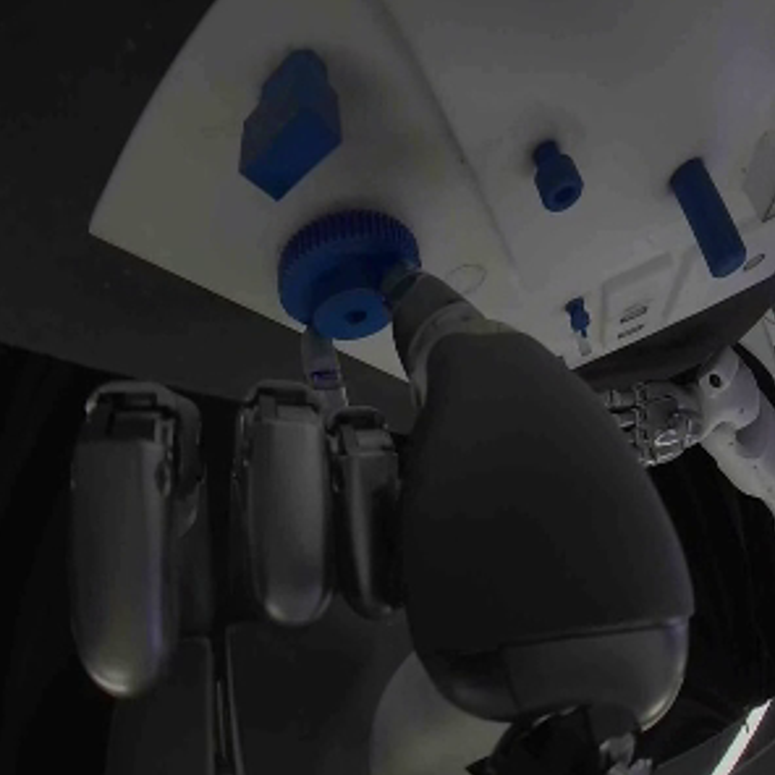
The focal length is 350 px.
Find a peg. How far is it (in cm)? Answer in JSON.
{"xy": [553, 174], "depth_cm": 9.1}
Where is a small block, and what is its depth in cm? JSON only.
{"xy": [286, 121], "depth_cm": 6.4}
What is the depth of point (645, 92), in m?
0.079
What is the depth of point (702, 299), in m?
0.263
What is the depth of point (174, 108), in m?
0.073
